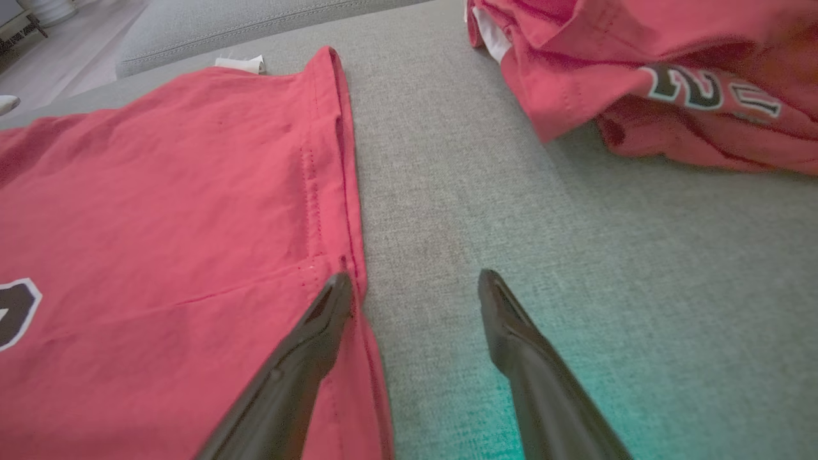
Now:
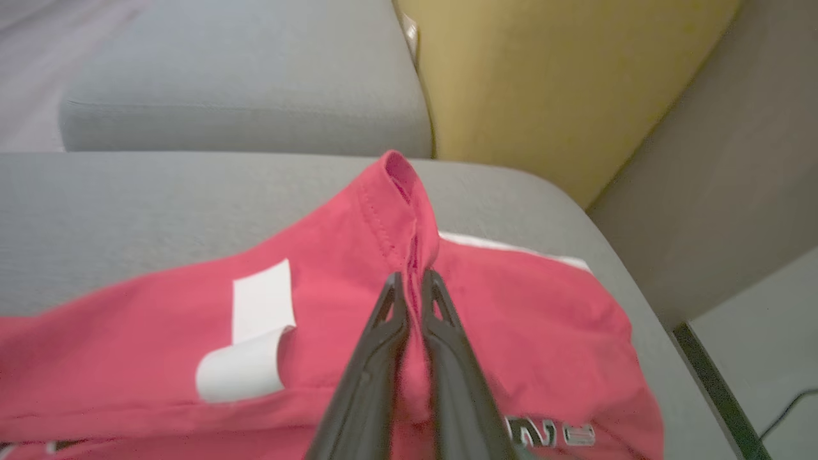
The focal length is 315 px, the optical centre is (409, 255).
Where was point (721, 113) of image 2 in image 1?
out of view
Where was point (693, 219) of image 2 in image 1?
out of view
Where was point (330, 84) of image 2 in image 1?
out of view
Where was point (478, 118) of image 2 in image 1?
out of view
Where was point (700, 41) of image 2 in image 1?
out of view
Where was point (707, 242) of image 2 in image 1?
out of view
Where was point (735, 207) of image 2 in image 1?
out of view
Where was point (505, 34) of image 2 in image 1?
out of view
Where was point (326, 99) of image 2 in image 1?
out of view
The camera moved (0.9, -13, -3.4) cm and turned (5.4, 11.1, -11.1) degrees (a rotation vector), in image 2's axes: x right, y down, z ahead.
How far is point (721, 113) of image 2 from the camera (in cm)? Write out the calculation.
In image 1: out of view, so can't triangulate
Depth by eye ≈ 39.7 cm
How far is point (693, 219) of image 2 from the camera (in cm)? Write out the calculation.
In image 1: out of view, so can't triangulate
Depth by eye ≈ 44.1 cm
